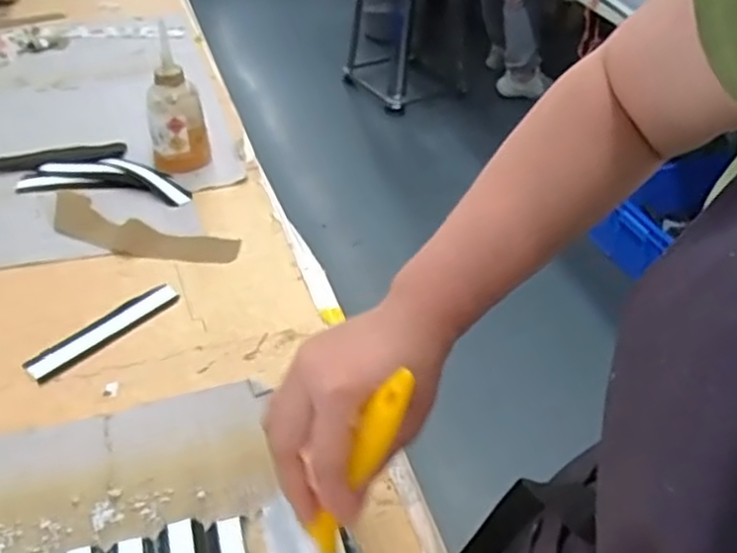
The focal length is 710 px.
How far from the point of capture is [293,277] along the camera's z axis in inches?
27.17

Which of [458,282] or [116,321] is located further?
[116,321]

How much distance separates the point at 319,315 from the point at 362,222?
1667 millimetres

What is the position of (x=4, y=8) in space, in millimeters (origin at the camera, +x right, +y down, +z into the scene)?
(-606, -446, 1191)

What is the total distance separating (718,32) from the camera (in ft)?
0.794

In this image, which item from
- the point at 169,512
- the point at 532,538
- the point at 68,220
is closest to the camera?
the point at 532,538

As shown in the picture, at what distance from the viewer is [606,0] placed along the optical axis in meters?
1.828

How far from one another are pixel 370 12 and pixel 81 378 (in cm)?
245.3

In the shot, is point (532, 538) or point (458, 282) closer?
point (458, 282)

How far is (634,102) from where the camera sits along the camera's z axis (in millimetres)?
380

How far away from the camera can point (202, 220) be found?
2.469 feet

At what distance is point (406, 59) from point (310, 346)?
7.945 feet

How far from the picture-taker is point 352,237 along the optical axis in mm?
2019

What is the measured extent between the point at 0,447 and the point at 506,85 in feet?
7.913

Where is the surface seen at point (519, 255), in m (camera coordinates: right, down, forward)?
(0.085, -0.012, 0.395)

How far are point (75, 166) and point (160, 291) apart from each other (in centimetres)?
24.8

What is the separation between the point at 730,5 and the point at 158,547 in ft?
1.457

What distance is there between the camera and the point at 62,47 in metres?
1.078

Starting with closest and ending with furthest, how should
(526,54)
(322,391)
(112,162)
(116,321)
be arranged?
(322,391)
(116,321)
(112,162)
(526,54)

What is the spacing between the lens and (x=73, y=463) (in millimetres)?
516

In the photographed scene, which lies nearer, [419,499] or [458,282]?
[458,282]

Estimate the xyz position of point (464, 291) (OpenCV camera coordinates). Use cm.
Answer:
(5.4, 0.8, 39.3)

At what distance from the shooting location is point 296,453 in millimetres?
379
